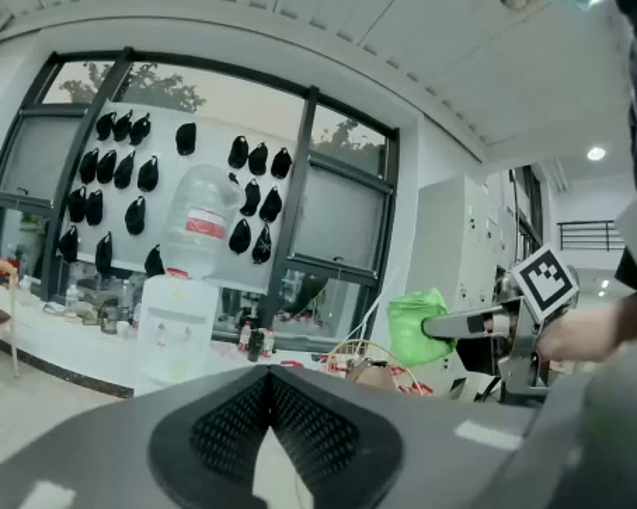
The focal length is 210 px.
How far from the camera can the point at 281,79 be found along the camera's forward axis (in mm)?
1579

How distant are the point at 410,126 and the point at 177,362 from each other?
2.51 m

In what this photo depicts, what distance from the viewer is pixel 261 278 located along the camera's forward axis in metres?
1.50

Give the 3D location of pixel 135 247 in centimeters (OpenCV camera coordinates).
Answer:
(-125.2, -6.1, 112.0)

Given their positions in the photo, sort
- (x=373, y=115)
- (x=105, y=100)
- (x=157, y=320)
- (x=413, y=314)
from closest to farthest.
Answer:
(x=413, y=314) < (x=157, y=320) < (x=105, y=100) < (x=373, y=115)

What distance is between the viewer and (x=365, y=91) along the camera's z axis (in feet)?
5.33

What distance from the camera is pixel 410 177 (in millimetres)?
1792

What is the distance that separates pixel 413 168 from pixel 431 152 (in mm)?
285

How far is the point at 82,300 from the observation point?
0.81 meters

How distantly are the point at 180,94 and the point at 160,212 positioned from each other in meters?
1.03

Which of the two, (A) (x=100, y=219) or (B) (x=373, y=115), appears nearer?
(A) (x=100, y=219)

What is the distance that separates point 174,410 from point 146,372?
3.157 ft

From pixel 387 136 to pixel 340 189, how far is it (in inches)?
36.20

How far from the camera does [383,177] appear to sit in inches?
80.39

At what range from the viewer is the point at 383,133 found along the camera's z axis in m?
2.02

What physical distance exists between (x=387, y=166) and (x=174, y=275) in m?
2.07

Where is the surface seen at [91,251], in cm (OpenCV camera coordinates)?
(-157.8, -3.8, 96.6)

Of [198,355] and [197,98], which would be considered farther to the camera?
[197,98]

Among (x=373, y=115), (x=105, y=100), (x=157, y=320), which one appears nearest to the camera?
(x=157, y=320)

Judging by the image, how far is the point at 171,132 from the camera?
1.22 metres

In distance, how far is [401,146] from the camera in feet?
6.40

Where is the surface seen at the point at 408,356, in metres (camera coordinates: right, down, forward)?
(0.128, 0.136, 0.272)
